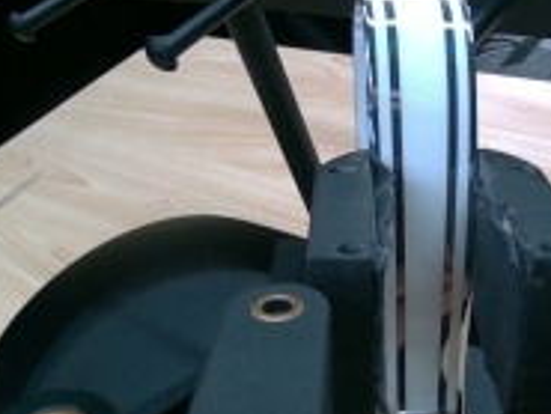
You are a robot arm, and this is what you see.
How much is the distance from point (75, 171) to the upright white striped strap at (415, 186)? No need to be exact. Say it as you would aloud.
Forty-three centimetres
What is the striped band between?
The striped band is between the two dark jaws of the gripper.
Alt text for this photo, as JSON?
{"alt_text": "A white band with dark stripes held upright between dark gripper jaws above a light wood-grain surface"}
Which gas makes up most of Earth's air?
Nitrogen
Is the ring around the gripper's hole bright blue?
No, the ring around the hole is a brassy, golden-brown colour.
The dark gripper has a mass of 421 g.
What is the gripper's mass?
The gripper's mass is 421 g.
